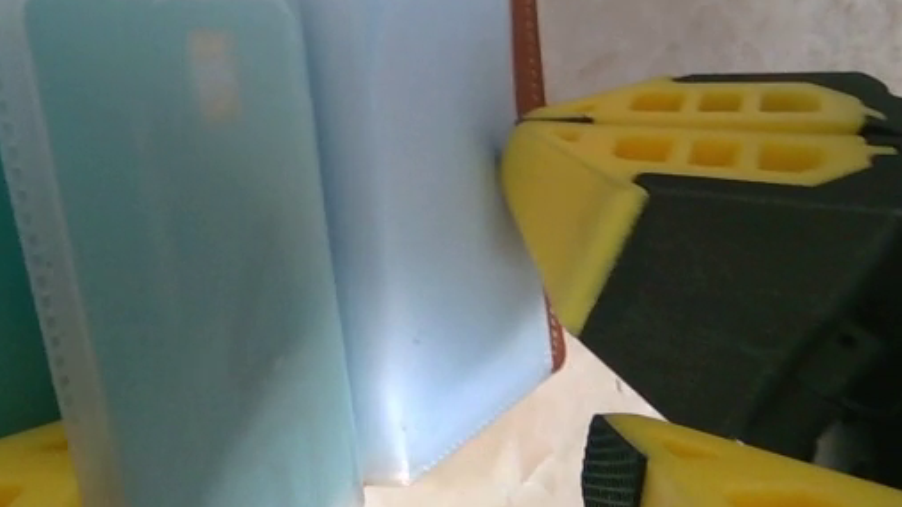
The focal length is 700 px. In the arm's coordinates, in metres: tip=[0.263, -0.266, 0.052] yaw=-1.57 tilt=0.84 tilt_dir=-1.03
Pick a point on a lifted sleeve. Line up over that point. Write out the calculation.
Lifted sleeve: pixel (322, 379)
Where the gripper would land: (316, 418)
Offset right in the picture ≈ 0.003 m
Offset up in the picture ≈ 0.004 m
Picture right, in the arm's axes = (cos(yaw), sin(yaw)) = (cos(-1.57), sin(-1.57)) = (0.001, -1.000)
Picture up, in the arm's axes = (-sin(yaw), cos(yaw)) = (1.000, 0.001)
Move = offset right × picture right + offset up × picture up = 0.003 × (0.001, -1.000) + 0.004 × (1.000, 0.001) = (0.004, -0.003) m
New position = tip + move = (0.263, -0.266) + (0.004, -0.003) = (0.267, -0.269) m
Distance to move = √(0.004² + (-0.003)²) = 0.005 m
Lined up before the move (within 0.02 m)? 0.005 < 0.02, so yes
